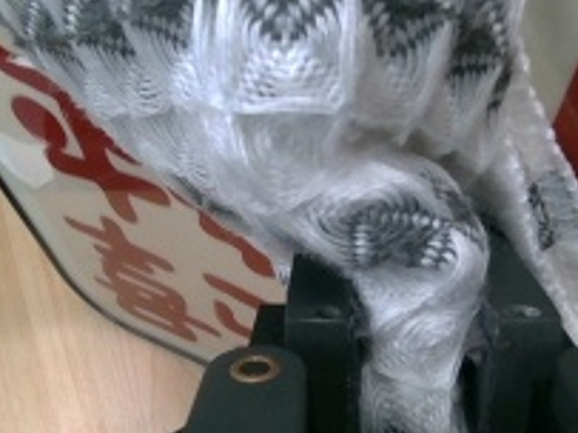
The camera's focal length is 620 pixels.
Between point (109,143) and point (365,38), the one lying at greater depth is point (109,143).
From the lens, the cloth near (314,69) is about 67 mm away.
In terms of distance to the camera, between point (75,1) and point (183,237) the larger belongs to point (183,237).
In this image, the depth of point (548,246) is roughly 87 mm.
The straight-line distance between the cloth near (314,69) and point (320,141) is 9 mm.
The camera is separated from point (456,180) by 81 mm.
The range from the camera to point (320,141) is 72 mm.
